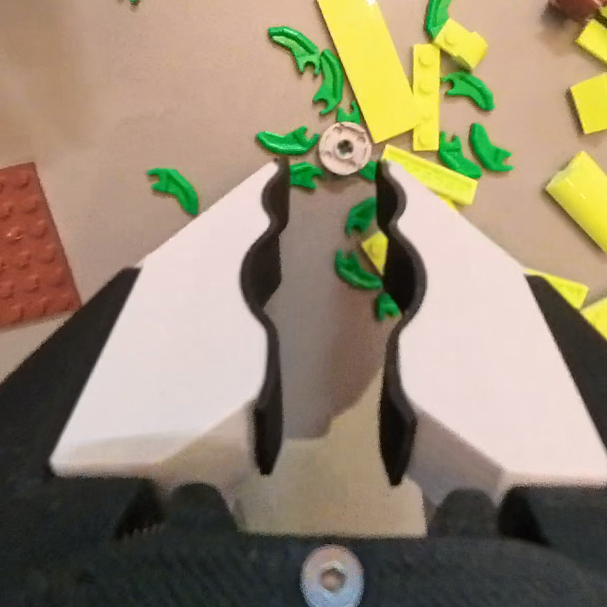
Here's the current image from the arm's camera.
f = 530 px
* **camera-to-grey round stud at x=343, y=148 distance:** 162mm
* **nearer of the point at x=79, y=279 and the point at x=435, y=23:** the point at x=435, y=23
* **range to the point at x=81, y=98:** 157mm
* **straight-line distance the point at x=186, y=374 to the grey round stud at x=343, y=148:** 106mm
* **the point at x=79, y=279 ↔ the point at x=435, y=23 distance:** 139mm
